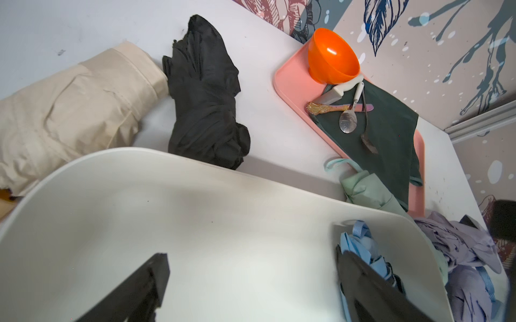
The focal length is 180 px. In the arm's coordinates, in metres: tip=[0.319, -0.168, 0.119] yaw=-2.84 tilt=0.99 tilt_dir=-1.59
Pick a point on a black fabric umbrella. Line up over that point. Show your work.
Black fabric umbrella: pixel (208, 138)
Going straight down, the gripper lands at: (208, 254)
Offset right in the image: about -0.022 m
Offset up in the image: about 0.093 m
Image right, in the arm's axes = (cos(yaw), sin(yaw)) = (cos(-2.84), sin(-2.84)) = (-0.955, -0.297)
Image up, in the arm's axes = (-sin(yaw), cos(yaw)) = (0.297, -0.955)
Move = offset right * image right + offset up * image up = -0.022 * (-0.955, -0.297) + 0.093 * (0.297, -0.955) = (0.049, -0.082) m
Goal = tip + move = (0.319, -0.168) + (0.049, -0.082) = (0.368, -0.250) m
Length of the move = sqrt(0.049^2 + (-0.082)^2) = 0.096 m
Lined up before moving (within 0.02 m)? 0.096 >= 0.02, so no
